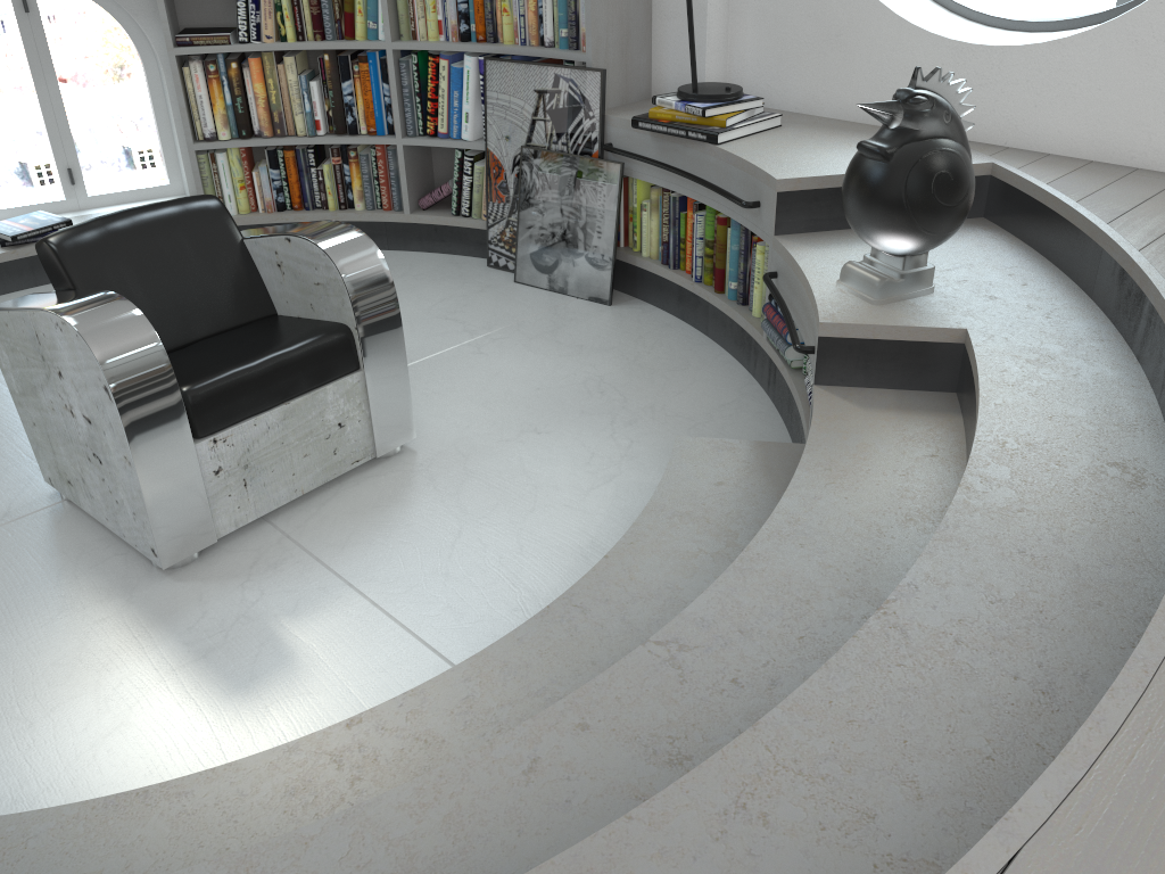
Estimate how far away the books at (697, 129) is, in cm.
356.8
